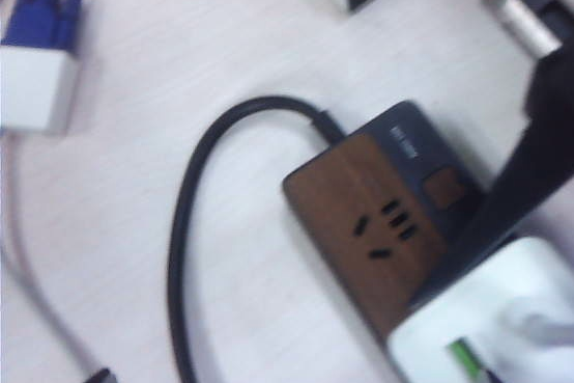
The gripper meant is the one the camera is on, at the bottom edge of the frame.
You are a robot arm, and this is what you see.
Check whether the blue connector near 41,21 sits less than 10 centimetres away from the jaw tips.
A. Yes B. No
B. No
